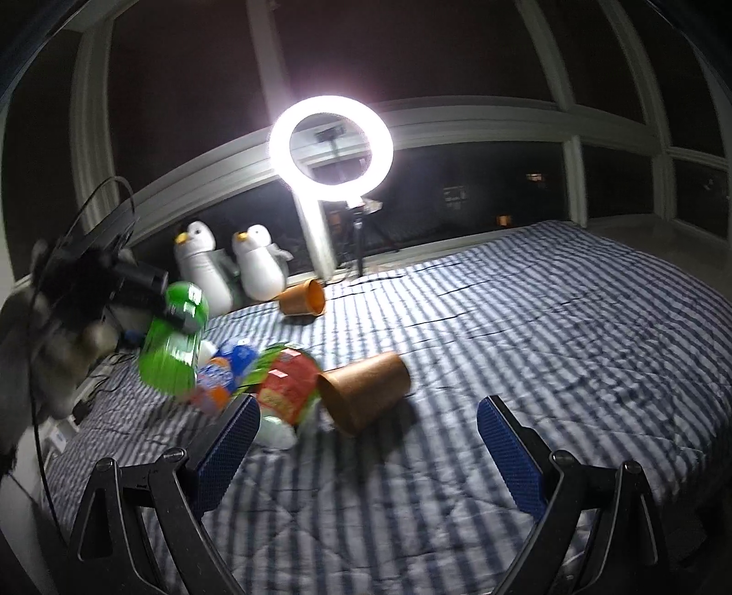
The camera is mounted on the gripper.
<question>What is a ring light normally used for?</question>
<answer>Lighting photos or videos</answer>
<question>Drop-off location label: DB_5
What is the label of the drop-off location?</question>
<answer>DB_5</answer>
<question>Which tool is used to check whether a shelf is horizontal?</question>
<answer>A spirit level</answer>
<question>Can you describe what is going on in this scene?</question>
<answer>A bed with a striped cover sits beside dark windows, with a bright ring light standing near the glass. Two penguin figures, some brown cups and a few colourful containers are on the left part of the bed. Another gripper at the left is holding a green object.</answer>
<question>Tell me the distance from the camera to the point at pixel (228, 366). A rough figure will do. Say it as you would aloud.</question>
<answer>Three hundred fifty-five millimetres.</answer>
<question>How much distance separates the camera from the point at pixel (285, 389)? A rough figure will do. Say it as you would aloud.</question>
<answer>Two hundred sixty millimetres.</answer>
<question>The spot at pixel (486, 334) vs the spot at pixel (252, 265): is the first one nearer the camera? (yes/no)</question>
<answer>Yes.</answer>
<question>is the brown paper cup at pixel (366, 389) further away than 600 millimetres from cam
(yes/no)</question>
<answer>No.</answer>
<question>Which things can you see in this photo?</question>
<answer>There are two penguin figures, a ring light, brown cups, colourful containers, a green object, grippers, windows and a striped bed cover.</answer>
